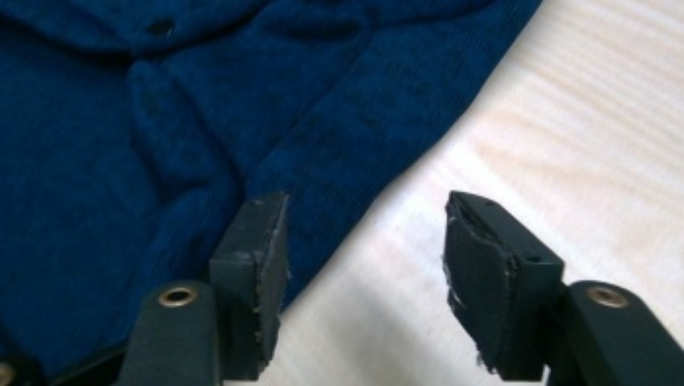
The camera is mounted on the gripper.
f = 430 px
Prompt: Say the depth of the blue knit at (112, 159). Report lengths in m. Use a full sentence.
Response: The distance from the camera to the blue knit at (112, 159) is 0.157 m.

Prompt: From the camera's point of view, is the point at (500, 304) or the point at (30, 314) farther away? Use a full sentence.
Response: Of the two, the point at (30, 314) and the point at (500, 304), the farther is the point at (30, 314).

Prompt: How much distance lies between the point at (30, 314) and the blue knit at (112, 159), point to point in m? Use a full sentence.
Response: The point at (30, 314) and the blue knit at (112, 159) sit about 0.059 m from each other.

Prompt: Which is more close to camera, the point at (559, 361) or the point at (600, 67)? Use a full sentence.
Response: Of the point at (600, 67) and the point at (559, 361), the one nearer the lens is the point at (559, 361).

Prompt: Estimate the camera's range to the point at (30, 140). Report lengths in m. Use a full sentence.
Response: The distance from the camera to the point at (30, 140) is 0.163 m.

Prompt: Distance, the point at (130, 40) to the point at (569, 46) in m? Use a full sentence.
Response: The real-world distance between the point at (130, 40) and the point at (569, 46) is approximately 0.189 m.

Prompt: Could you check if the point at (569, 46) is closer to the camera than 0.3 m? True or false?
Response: True.

